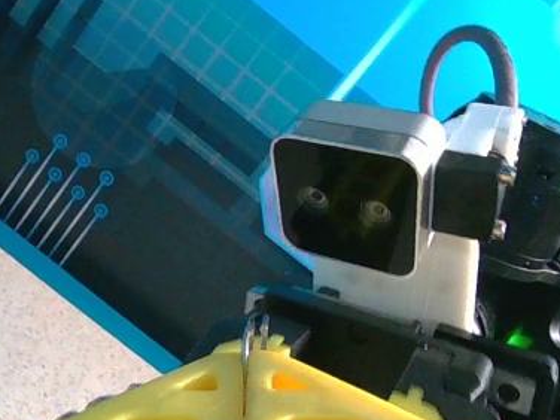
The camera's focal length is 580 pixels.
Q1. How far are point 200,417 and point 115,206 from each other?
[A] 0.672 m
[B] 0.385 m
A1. A

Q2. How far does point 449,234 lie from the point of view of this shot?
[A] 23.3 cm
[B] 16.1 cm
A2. B

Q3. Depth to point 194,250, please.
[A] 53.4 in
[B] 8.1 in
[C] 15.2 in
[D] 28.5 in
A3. D

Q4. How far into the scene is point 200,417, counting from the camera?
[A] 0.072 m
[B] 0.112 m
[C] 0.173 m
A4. A

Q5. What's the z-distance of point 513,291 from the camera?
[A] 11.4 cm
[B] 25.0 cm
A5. B

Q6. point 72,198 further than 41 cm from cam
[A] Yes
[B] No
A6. A

